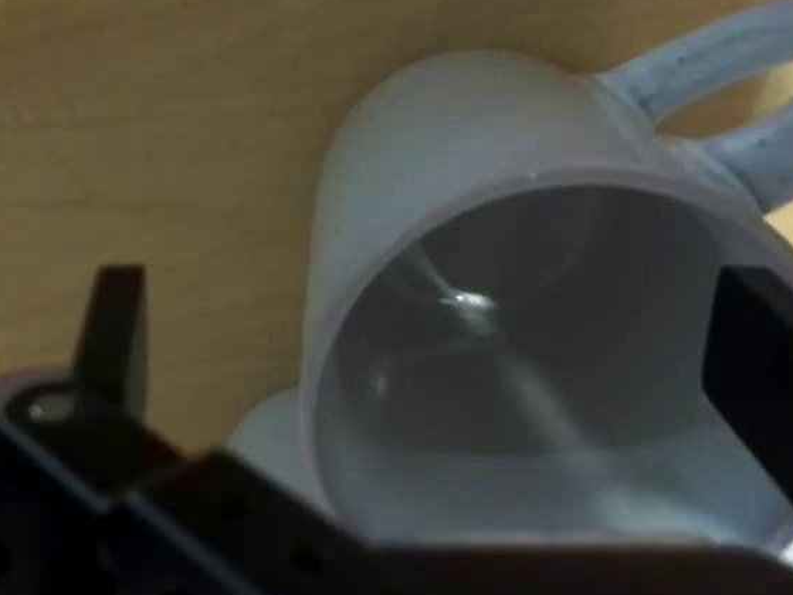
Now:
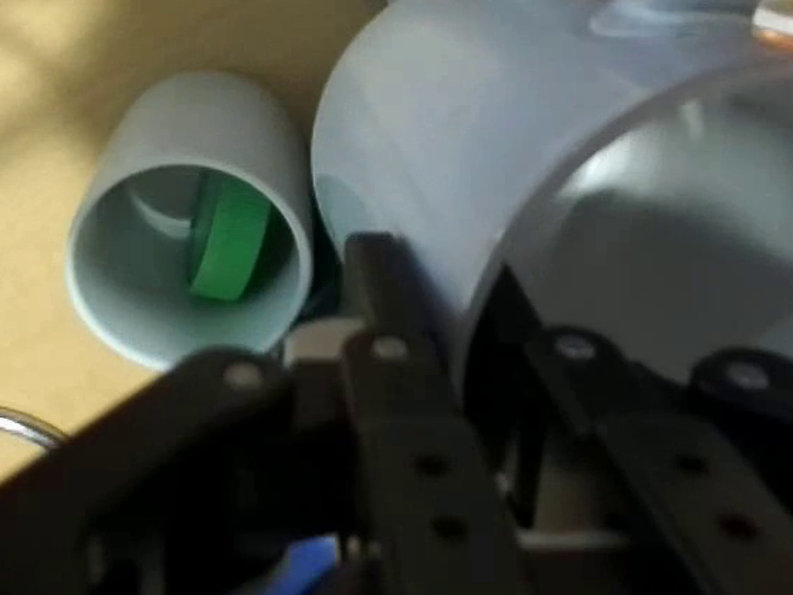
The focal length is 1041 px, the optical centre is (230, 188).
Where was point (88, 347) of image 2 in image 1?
out of view
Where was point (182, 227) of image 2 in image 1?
hidden
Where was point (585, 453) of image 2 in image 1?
on the gripper
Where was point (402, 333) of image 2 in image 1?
on the gripper
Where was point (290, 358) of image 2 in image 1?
on the gripper
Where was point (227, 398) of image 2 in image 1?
on the gripper
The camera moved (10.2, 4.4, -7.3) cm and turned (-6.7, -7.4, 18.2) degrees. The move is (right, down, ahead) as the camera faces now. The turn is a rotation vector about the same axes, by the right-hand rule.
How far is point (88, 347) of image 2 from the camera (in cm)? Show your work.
Match in image 1: out of view, so can't triangulate
Estimated depth ≈ 43.2 cm
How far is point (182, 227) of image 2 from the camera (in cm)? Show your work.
Match in image 1: hidden, so can't triangulate
Estimated depth ≈ 37.8 cm
